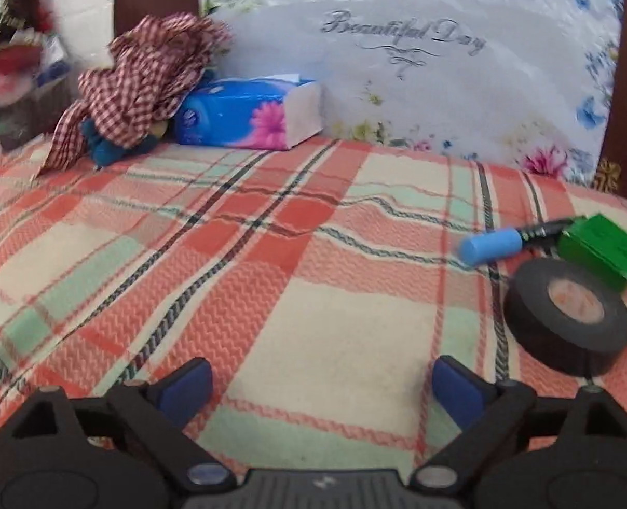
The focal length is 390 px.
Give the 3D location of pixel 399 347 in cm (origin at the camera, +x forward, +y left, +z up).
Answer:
(16.0, -3.7, -3.9)

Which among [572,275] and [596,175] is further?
[596,175]

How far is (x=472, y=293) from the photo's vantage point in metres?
0.19

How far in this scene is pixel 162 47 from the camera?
313 mm

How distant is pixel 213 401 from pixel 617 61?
46.2 centimetres

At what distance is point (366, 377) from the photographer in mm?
146

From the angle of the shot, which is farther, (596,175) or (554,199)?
(596,175)

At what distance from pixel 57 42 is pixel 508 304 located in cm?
68.8

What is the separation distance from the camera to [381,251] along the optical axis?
0.22m

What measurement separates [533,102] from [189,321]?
0.38 metres

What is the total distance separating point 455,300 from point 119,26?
54.8 cm

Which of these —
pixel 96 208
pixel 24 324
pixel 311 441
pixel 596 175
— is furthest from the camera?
pixel 596 175

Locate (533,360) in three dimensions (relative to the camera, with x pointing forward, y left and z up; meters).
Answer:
(0.152, -0.101, -0.048)

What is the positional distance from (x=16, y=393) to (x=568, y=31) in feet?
1.66

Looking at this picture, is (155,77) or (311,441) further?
(155,77)

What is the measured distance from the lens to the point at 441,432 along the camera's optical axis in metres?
0.12

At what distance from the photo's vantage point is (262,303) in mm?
181

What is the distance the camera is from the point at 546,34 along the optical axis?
292mm

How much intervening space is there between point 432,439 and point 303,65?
15.26 inches

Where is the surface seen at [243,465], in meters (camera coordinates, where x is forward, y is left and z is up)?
(0.114, 0.024, -0.070)

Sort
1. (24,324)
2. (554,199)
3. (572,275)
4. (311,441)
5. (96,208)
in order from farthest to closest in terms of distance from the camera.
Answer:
1. (554,199)
2. (96,208)
3. (572,275)
4. (24,324)
5. (311,441)

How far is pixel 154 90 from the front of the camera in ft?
1.04

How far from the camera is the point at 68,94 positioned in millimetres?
487
